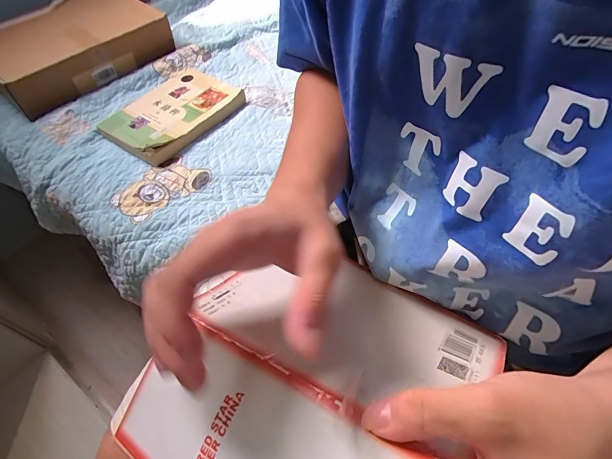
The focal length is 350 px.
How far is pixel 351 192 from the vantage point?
32.8 centimetres

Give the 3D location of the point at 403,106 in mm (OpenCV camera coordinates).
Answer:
(67, -86, 244)

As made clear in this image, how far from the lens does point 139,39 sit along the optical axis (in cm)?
74.1

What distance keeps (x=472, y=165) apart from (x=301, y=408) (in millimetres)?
181

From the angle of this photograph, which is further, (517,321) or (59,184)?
(59,184)

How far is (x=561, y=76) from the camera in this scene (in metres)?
0.177

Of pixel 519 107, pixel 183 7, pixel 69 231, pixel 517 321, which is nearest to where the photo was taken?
pixel 519 107

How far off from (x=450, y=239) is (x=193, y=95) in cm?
61.7

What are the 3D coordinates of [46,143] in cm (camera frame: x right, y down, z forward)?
(-48.5, -16.0, 62.8)

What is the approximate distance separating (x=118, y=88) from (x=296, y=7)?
57.4 centimetres

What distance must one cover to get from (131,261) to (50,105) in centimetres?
42.2

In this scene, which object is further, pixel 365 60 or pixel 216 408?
pixel 365 60

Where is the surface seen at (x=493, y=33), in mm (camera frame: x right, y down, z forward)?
(97, -101, 185)

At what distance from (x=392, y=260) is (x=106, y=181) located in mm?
501

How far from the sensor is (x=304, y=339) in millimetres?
169

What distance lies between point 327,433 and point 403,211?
0.173 metres

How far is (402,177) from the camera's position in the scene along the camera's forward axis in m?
0.282

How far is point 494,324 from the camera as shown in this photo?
28.3cm

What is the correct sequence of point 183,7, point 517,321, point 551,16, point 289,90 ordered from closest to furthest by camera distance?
point 551,16
point 517,321
point 289,90
point 183,7

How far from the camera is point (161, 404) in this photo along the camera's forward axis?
0.230 m

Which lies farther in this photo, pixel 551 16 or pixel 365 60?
pixel 365 60

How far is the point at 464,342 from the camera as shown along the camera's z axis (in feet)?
0.878

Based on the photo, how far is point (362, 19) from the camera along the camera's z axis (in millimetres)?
226
